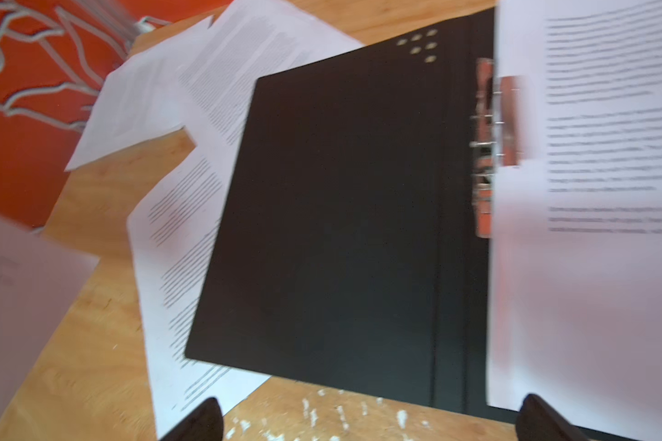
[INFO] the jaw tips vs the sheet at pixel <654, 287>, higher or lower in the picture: lower
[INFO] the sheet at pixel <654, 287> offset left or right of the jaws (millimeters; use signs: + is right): 156
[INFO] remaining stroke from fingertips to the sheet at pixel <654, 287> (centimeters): 7
